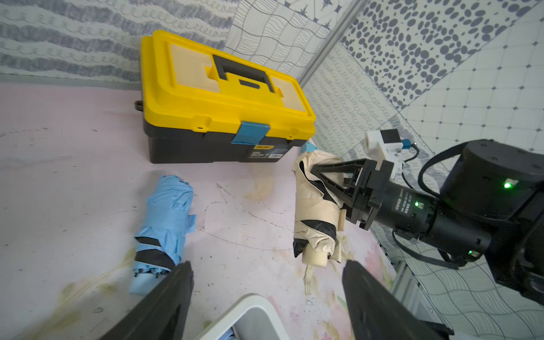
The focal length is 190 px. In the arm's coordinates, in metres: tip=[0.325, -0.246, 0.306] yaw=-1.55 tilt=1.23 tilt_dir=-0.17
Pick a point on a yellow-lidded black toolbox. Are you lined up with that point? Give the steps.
Yellow-lidded black toolbox: pixel (223, 109)
Going straight down, the gripper lands at: (178, 319)
Gap right in the image ~ -0.028 m, ignoring height (the point only appears right of the landing spot because of the viewpoint)
Gap up in the image ~ 0.251 m
Image right, in the arm's axes = (cos(yaw), sin(yaw)) = (cos(-1.55), sin(-1.55)) = (0.021, -1.000)
Image up, in the arm's axes = (-sin(yaw), cos(yaw)) = (1.000, 0.021)
Move = gap right * image right + gap up * image up = -0.028 * (0.021, -1.000) + 0.251 * (1.000, 0.021) = (0.250, 0.033) m
Goal = tip + move = (0.325, -0.246) + (0.250, 0.033) = (0.575, -0.213) m
Distance to move = sqrt(0.250**2 + 0.033**2) = 0.252 m
Lined up (within 0.02 m)? 0.252 >= 0.02, so no
